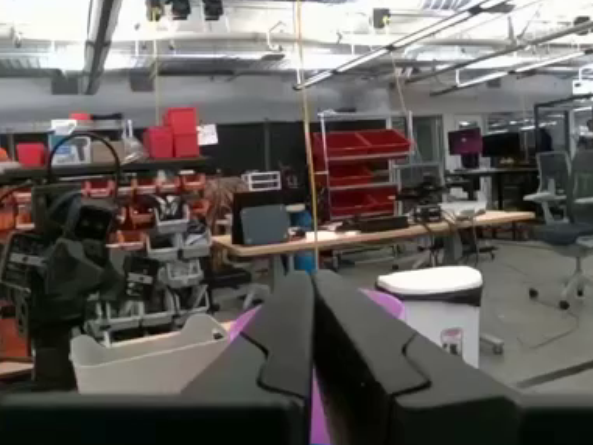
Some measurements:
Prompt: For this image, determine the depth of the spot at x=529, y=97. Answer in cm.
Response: 577.1 cm

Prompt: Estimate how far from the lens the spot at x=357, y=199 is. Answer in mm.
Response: 5031 mm

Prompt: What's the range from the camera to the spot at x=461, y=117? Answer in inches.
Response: 220.6 in

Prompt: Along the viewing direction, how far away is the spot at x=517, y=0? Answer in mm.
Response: 4900 mm

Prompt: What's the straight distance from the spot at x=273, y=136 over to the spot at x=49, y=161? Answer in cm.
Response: 306.0 cm

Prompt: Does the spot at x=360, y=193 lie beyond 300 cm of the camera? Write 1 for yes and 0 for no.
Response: 1

